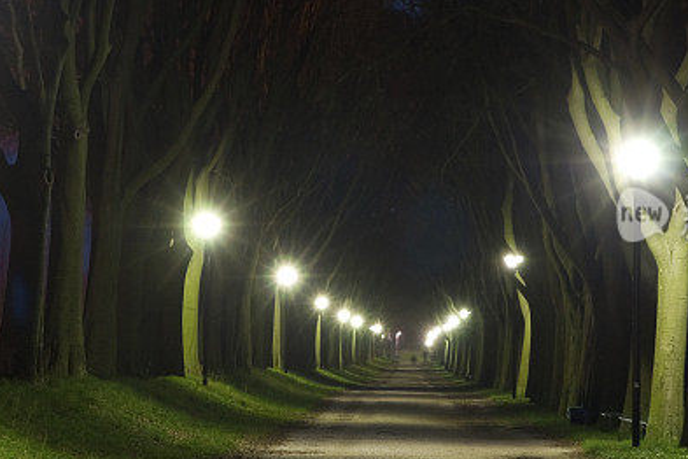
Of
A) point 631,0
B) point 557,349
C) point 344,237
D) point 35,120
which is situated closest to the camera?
point 35,120

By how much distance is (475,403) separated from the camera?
2171 inches

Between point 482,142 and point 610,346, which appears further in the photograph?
point 482,142

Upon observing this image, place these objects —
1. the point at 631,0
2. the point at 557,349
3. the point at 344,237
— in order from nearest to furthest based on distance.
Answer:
the point at 631,0 < the point at 557,349 < the point at 344,237

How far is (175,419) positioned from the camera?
94.5ft

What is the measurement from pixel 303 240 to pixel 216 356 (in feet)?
42.9

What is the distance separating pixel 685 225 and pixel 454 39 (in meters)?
11.6

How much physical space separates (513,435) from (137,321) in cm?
893

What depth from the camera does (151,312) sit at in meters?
37.4

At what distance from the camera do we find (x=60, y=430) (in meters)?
21.6

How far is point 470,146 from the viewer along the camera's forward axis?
4732 cm

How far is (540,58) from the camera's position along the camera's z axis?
3463 cm

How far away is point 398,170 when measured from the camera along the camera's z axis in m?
61.6

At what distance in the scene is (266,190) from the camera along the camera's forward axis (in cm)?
4469

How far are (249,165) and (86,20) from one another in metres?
13.6

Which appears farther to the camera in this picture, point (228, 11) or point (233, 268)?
point (233, 268)

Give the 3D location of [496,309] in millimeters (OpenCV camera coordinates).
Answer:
(6802, 3559, 66930)

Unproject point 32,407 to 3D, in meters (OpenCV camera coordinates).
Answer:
(-4.63, 2.64, 22.10)

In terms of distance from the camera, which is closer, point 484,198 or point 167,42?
point 167,42

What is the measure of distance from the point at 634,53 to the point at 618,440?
8.82 meters

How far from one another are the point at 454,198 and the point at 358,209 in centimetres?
855

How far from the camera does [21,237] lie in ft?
82.8

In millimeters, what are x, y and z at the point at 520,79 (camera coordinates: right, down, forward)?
(4368, -3701, 36968)
